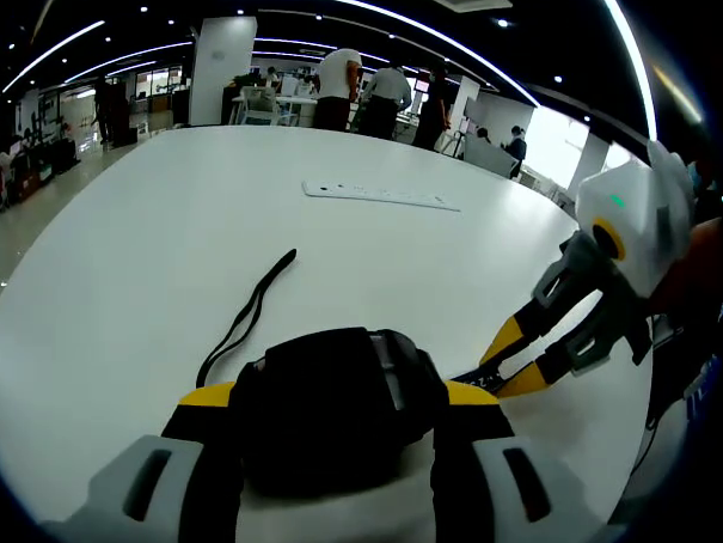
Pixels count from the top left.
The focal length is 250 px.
Depth estimate for the point at (256,205), please.
=> It's roughly 28.6 centimeters from the lens.
hey which is further back, the point at (149,371) or the black tape measure case at (336,398)
=> It's the point at (149,371).
Less than 13 centimeters between the lens and the point at (228,257)?
=> nope
